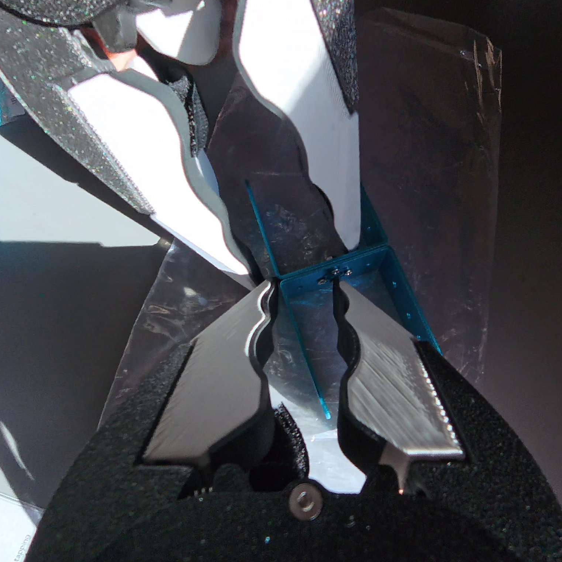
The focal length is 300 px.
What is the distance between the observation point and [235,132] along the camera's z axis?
205 mm

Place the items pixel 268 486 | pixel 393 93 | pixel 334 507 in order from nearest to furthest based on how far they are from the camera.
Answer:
pixel 334 507
pixel 268 486
pixel 393 93

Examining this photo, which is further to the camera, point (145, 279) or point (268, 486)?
point (145, 279)

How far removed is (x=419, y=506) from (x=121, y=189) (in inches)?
5.06

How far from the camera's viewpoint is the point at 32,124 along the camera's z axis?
0.742ft

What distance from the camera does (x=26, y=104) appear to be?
10.2 centimetres

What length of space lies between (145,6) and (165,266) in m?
0.109

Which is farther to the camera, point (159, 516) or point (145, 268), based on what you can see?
point (145, 268)

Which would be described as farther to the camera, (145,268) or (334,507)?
(145,268)

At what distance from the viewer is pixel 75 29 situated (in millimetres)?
98

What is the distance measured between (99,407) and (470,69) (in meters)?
0.305

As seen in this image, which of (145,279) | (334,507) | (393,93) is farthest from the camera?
(393,93)

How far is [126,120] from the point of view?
105 mm

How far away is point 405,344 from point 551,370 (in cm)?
11.1

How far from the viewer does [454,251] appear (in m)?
0.161

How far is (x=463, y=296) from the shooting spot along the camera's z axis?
152 mm

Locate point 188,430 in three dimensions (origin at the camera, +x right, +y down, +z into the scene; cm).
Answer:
(-2.1, 3.4, 6.7)

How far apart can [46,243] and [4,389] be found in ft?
0.273

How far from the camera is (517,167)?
0.573ft

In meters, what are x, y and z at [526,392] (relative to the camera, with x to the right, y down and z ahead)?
(0.123, 0.056, 0.131)

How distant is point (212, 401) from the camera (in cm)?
7.3

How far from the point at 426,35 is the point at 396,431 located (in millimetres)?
268

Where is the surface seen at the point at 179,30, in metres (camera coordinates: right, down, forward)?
(-0.032, -0.080, 0.110)
